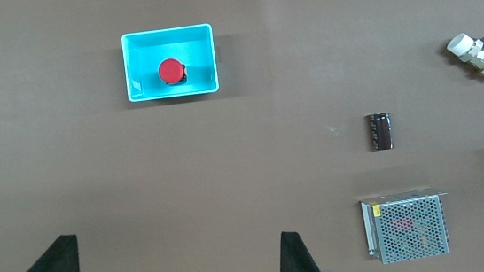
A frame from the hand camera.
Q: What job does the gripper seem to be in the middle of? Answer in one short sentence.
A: It seems to be picking up parts and placing them in a container.
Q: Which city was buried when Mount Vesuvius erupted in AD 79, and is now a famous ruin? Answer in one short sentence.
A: Pompeii was buried by the eruption of Mount Vesuvius.
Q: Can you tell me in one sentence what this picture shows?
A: Seen from above, a plain grey-brown surface holds a blue tray with a red-topped part in it, a perforated metal box, a small black cylinder and a white part at the edge, with dark gripper fingers at the bottom.
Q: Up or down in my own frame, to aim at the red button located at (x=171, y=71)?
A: up
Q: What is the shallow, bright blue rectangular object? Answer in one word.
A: Tray
